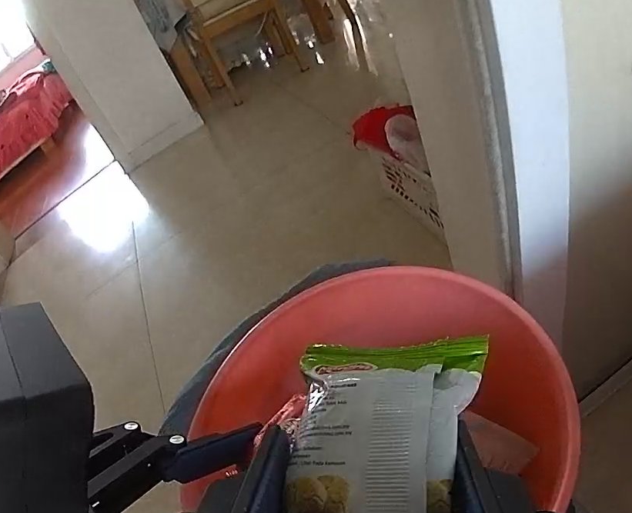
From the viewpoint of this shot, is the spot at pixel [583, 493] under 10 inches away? No
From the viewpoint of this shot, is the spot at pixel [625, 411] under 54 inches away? Yes
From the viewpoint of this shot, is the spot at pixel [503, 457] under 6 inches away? No
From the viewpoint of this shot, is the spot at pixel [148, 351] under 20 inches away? No
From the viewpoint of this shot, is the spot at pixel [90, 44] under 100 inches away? Yes
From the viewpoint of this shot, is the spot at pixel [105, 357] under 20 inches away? No
